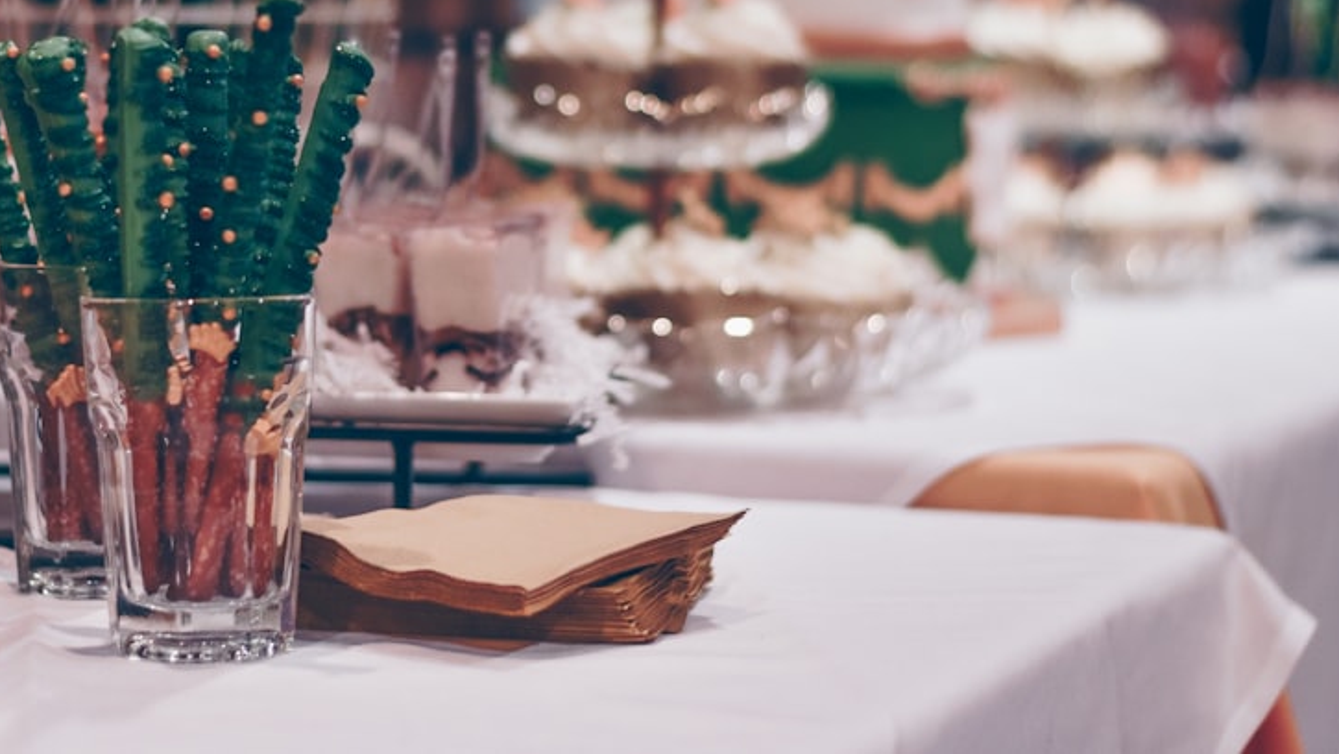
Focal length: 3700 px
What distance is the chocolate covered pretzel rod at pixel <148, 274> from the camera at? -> Around 1.34 metres.
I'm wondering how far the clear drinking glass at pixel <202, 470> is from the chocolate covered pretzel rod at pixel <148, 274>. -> Around 0.07 metres.
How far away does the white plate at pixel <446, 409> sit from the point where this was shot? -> Around 1.57 metres.
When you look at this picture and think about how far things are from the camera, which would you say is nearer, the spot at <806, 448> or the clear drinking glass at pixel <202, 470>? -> The clear drinking glass at pixel <202, 470>.
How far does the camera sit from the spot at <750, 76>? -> Around 1.99 metres.
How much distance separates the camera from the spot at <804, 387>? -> Around 1.88 metres.
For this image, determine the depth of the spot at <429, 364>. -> Around 1.60 metres.
